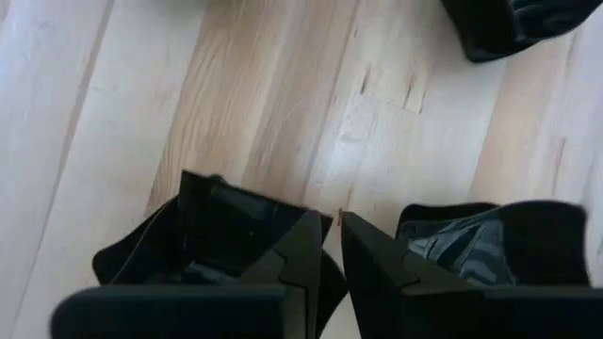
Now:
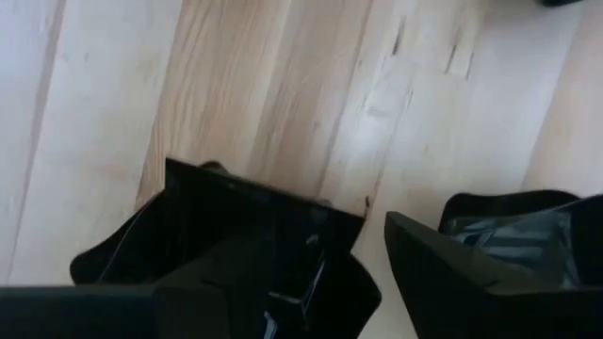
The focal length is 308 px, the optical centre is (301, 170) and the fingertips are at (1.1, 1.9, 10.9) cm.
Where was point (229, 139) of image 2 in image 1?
[227, 158]
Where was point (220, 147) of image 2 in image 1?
[220, 164]
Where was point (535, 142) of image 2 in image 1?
[476, 165]
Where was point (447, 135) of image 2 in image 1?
[405, 157]
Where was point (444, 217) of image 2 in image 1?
[399, 223]
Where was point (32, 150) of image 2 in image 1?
[61, 167]
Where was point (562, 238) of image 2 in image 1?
[494, 240]
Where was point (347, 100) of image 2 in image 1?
[324, 129]
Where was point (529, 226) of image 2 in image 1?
[464, 229]
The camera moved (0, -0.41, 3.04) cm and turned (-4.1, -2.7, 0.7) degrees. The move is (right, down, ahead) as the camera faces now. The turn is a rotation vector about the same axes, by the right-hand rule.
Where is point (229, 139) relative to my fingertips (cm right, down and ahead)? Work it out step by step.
In image 1: (227, 158)
Lens distortion: small
With the camera's turn undone = (227, 158) rotated by (4.1, 2.7, -0.7) degrees = (242, 137)
Disparity in x = 242 − 229 = 13 px
Pixels from centre = 242 − 301 = -59 px
Depth = (focal length × move right − pixels from centre × move ahead) ÷ disparity = (308 × 0 − (-59) × 3.04) ÷ 13 = (0 − (-179.36)) ÷ 13 = 179.36 ÷ 13 = 13.8 cm
Right of the camera = (x − centre x) × depth ÷ focal length = (229 − 301) × 13.8 ÷ 308 = -3.2 cm
Down from the camera = (y − centre y) × depth ÷ focal length = (139 − 170) × 13.8 ÷ 308 = -1.4 cm
Offset = (right, down, depth) − fingertips = (-3.2, -1.4, 13.8) − (1.1, 1.9, 10.9) = (-4.3, -3.3, 2.9) cm
Would closing now pinch that exact spot? no
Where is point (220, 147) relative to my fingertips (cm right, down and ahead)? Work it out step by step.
In image 1: (220, 164)
Lens distortion: small
With the camera's turn undone = (220, 164) rotated by (4.1, 2.7, -0.7) degrees = (235, 143)
Disparity in x = 235 − 220 = 15 px
Pixels from centre = 235 − 301 = -66 px
Depth = (focal length × move right − pixels from centre × move ahead) ÷ disparity = (308 × 0 − (-66) × 3.04) ÷ 15 = (0 − (-200.64)) ÷ 15 = 200.64 ÷ 15 = 13.4 cm
Right of the camera = (x − centre x) × depth ÷ focal length = (220 − 301) × 13.4 ÷ 308 = -3.5 cm
Down from the camera = (y − centre y) × depth ÷ focal length = (147 − 170) × 13.4 ÷ 308 = -1.0 cm
Offset = (right, down, depth) − fingertips = (-3.5, -1.0, 13.4) − (1.1, 1.9, 10.9) = (-4.6, -2.9, 2.5) cm
Would closing now pinch that exact spot? no
